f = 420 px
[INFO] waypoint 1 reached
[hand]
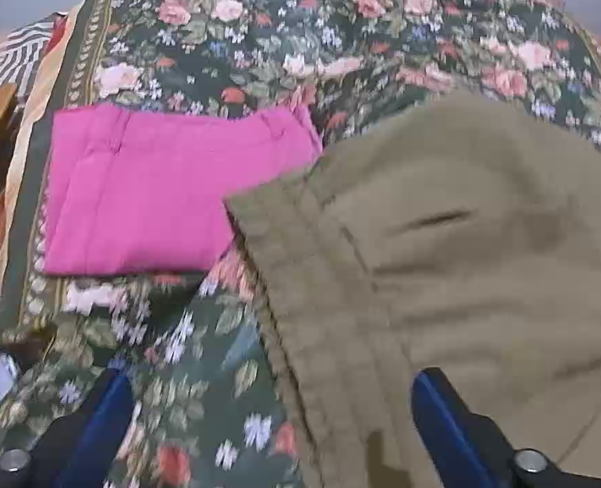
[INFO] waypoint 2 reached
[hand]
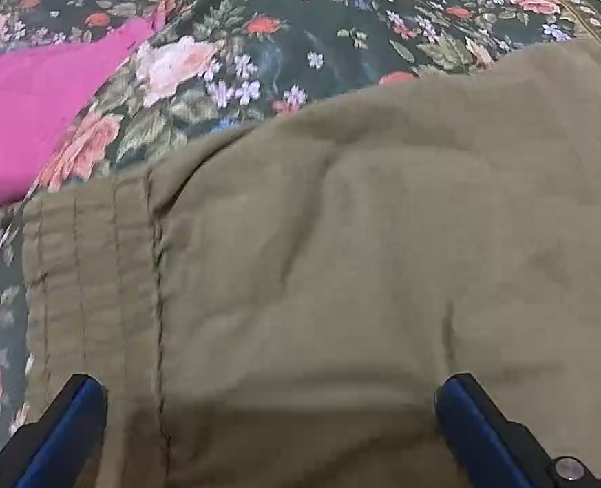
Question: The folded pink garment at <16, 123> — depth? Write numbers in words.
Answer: Twenty-seven centimetres

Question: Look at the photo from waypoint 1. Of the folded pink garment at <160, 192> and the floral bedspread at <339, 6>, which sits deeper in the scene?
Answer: The floral bedspread

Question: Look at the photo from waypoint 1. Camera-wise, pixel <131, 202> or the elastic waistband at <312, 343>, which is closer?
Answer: The elastic waistband at <312, 343>

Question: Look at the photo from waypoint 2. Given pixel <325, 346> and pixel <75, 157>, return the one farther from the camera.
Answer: Pixel <75, 157>

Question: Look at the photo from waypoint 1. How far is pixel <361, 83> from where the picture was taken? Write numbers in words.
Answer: Thirty-seven centimetres

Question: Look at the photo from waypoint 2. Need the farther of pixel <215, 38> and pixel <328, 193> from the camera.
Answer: Pixel <215, 38>

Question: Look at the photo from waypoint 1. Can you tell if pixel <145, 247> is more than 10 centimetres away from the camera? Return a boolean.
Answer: True

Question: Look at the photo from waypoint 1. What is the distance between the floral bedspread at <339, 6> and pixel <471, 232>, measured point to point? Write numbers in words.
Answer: Forty-one centimetres

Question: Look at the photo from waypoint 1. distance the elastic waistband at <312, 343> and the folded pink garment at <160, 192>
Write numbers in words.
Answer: Twenty-one centimetres

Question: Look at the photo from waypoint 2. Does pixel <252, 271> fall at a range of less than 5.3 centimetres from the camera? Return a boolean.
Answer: False

